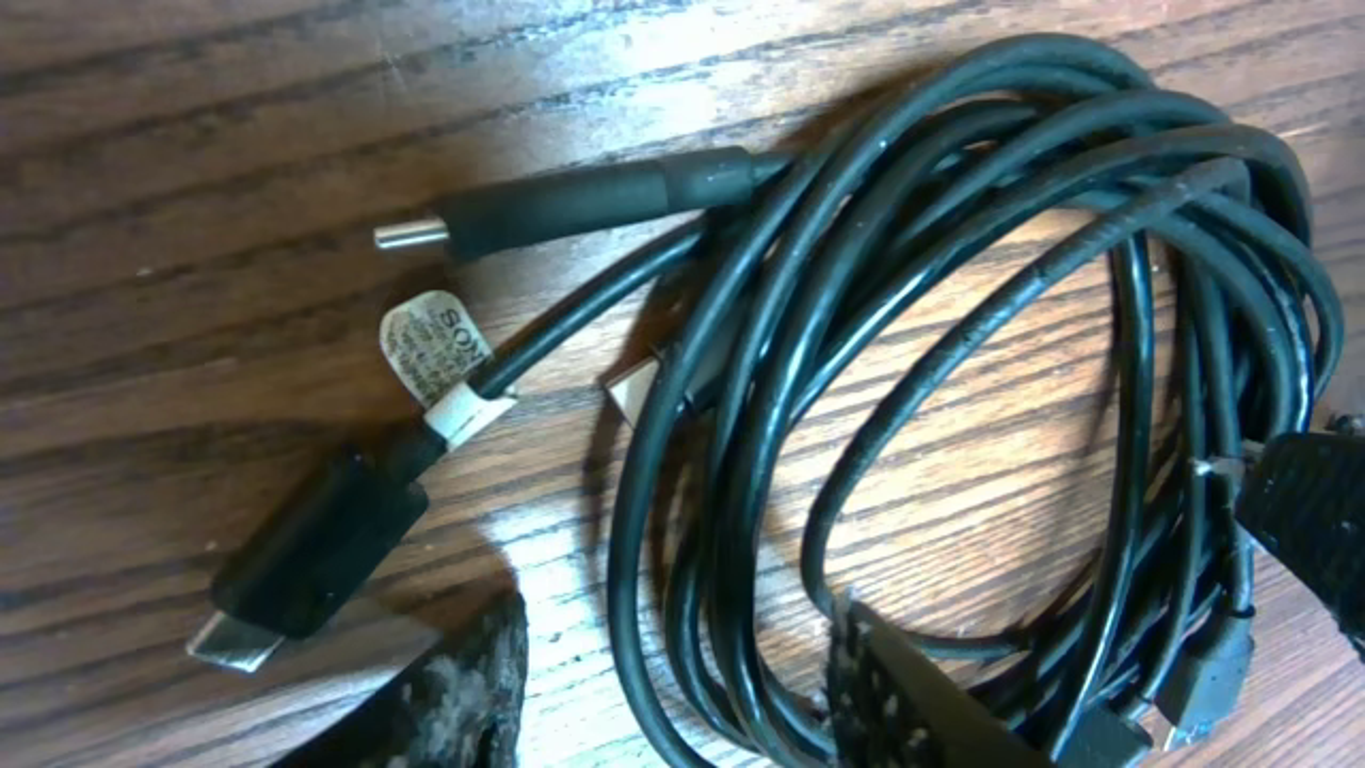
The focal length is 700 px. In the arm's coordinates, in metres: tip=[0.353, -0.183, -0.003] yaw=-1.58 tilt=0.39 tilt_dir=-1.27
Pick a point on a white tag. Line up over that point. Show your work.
White tag: at (434, 344)
Going straight down, the gripper lands at: (665, 610)
Offset right in the picture ~ -0.026 m
Offset up in the picture ~ 0.041 m
Picture right, in the arm's axes = (cos(yaw), sin(yaw)) = (cos(-1.58), sin(-1.58)) = (-0.009, -1.000)
Picture up, in the arm's axes = (-sin(yaw), cos(yaw)) = (1.000, -0.009)
Move = offset right * picture right + offset up * picture up = -0.026 * (-0.009, -1.000) + 0.041 * (1.000, -0.009) = (0.041, 0.026) m
Goal = tip + move = (0.353, -0.183) + (0.041, 0.026) = (0.394, -0.157) m
Length of the move = sqrt(0.041**2 + 0.026**2) = 0.049 m
Lined up already (within 0.02 m)? 0.049 >= 0.02, so no
